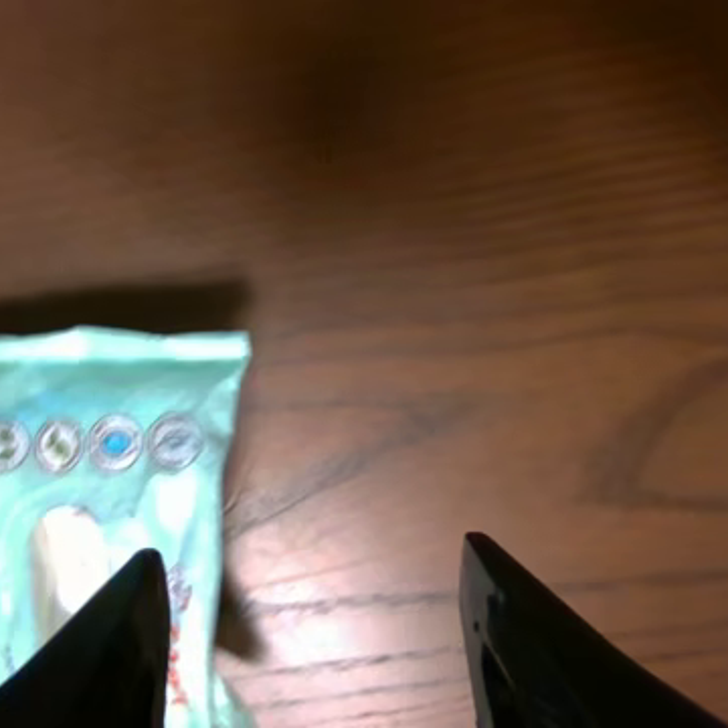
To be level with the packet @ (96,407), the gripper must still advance 9 cm.
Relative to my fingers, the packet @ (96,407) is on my left.
